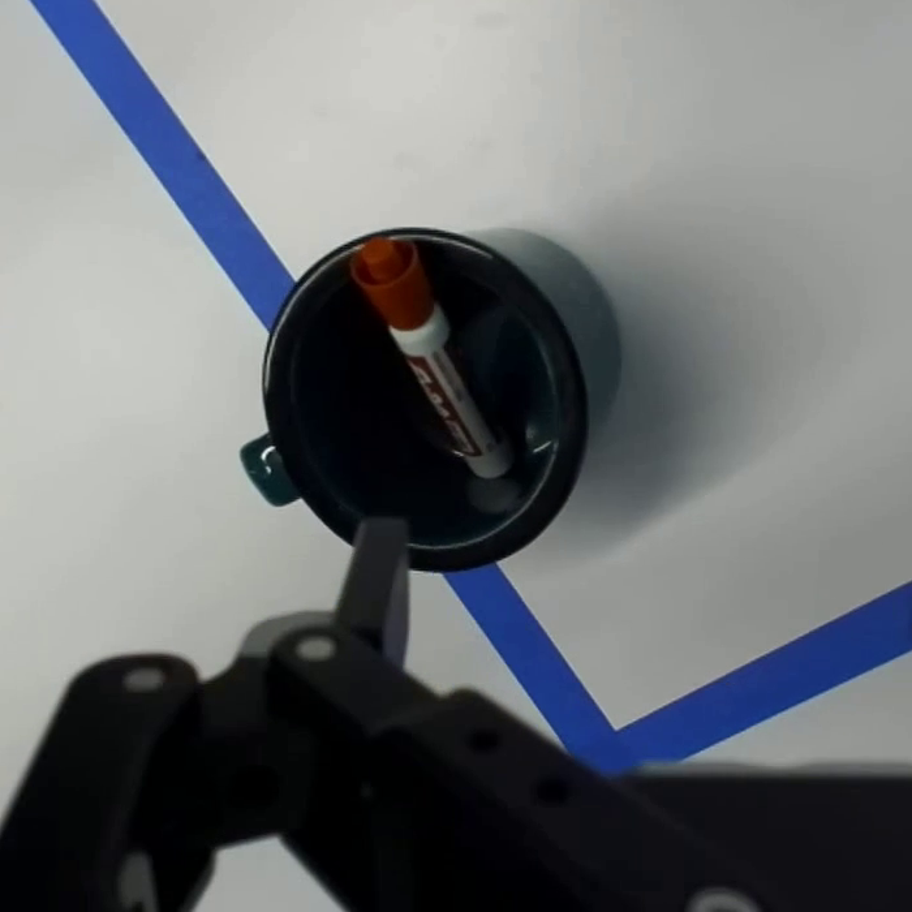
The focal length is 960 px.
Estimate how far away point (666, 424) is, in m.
0.360
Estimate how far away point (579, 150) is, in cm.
34.3
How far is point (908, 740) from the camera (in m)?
0.363
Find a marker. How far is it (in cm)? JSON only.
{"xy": [386, 269], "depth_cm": 26.1}
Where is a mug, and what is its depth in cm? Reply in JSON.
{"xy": [356, 454], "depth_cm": 31.9}
